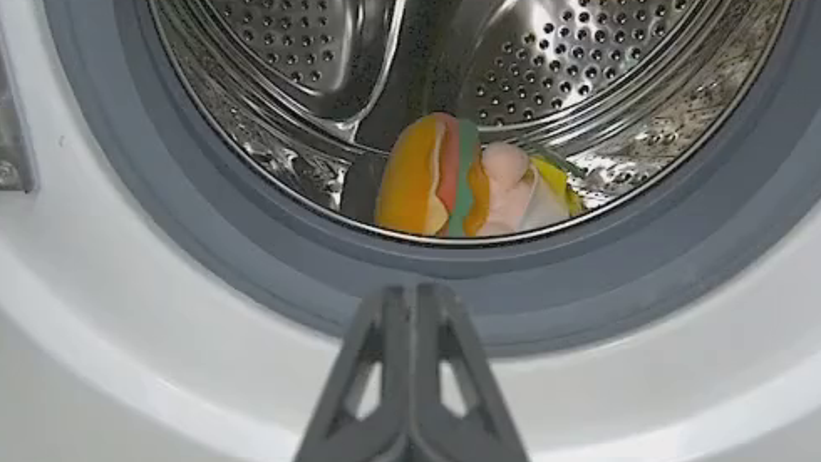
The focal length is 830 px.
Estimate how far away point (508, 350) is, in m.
0.412
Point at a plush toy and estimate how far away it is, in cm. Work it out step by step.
Position in the image: (461, 188)
Endpoints: (382, 175), (565, 175)
Span in the image = 565 - 382 = 183 px
Actual span ≈ 12.7 cm
Depth = focal length * actual span / span in the image = 830 * 12.7 / 183 = 57.6 cm
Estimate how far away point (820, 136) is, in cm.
34.2
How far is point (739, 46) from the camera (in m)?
0.654
